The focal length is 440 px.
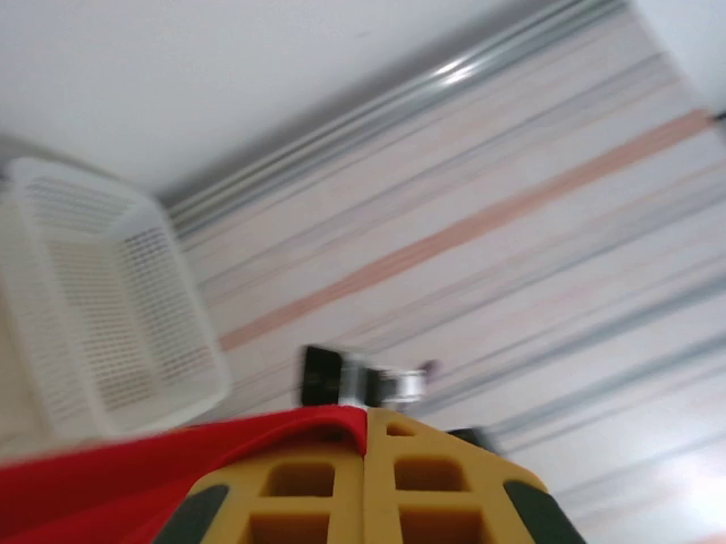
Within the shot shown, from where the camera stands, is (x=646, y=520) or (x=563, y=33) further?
(x=563, y=33)

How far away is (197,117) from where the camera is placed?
70.2cm

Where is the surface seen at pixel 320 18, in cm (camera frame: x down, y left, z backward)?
(-35.1, 5.3, -61.6)

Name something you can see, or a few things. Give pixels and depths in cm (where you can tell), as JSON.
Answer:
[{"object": "white basket", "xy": [79, 329]}, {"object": "striped wall", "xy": [512, 227], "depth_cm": 69.3}]

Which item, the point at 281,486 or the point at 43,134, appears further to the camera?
the point at 43,134

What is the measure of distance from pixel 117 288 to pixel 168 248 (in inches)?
3.87

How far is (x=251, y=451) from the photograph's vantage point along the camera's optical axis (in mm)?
72

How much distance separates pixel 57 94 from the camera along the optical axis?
0.57 m

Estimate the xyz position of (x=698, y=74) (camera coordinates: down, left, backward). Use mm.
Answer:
(-337, -588, -757)

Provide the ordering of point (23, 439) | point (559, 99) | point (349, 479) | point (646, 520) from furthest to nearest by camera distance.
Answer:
point (559, 99), point (646, 520), point (23, 439), point (349, 479)

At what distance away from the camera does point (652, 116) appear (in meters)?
0.67

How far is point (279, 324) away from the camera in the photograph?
75.9 centimetres

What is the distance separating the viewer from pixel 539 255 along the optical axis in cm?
67.8

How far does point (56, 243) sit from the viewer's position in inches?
24.27

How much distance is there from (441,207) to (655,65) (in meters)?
0.39

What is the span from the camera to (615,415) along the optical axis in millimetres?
621

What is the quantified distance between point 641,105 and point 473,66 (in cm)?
26.6

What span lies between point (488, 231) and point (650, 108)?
0.31 m
